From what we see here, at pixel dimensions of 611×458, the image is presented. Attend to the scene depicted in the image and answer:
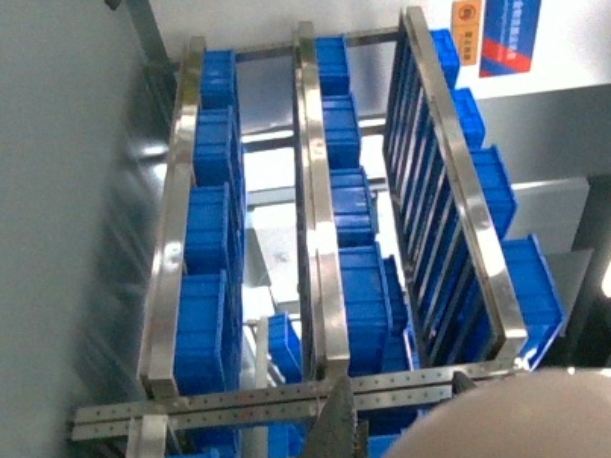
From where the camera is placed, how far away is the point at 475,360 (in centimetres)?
220.5

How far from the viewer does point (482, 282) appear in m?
1.96

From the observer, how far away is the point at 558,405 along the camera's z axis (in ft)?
0.24

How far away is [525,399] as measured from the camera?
7.6 centimetres

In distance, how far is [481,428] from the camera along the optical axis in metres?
0.07

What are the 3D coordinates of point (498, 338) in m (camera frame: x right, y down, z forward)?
(0.595, 0.341, 1.845)

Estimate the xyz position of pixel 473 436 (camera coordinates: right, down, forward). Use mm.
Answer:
(21, 26, 74)

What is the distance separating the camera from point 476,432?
0.244 feet

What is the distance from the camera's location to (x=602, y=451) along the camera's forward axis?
0.07 metres

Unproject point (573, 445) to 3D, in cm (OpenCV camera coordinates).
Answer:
(3.1, 2.5, 6.8)

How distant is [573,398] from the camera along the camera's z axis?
7.3 cm

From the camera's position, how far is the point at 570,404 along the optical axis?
0.07m
